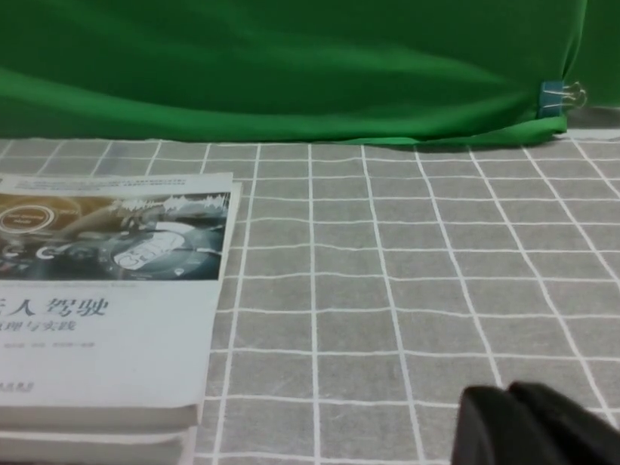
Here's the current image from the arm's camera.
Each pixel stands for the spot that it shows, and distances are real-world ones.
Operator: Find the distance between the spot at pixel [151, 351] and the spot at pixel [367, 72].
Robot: 39.2 cm
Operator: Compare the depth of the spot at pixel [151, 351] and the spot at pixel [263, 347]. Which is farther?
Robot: the spot at pixel [263, 347]
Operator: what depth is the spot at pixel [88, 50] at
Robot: 64.8 cm
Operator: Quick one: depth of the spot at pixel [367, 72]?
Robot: 64.9 cm
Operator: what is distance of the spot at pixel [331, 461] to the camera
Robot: 32.8 cm
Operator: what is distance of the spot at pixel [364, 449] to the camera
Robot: 33.5 cm
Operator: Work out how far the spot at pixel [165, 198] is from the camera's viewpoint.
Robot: 49.9 cm
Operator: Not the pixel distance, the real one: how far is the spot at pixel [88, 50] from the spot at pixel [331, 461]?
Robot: 48.1 cm
